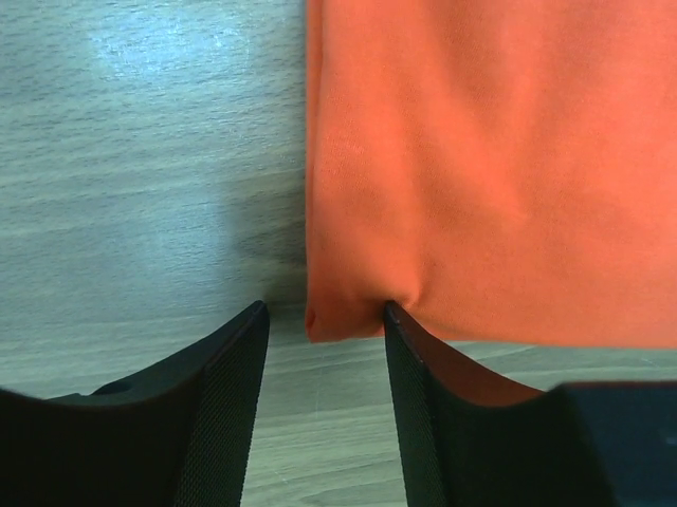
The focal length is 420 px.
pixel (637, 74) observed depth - 0.12 metres.
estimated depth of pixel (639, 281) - 0.15 metres.
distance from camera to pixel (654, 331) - 0.16 metres.
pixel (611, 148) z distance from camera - 0.13 metres.
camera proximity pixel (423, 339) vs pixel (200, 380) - Pixel (200, 380).
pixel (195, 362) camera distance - 0.09 metres.
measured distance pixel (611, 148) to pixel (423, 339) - 0.09 metres.
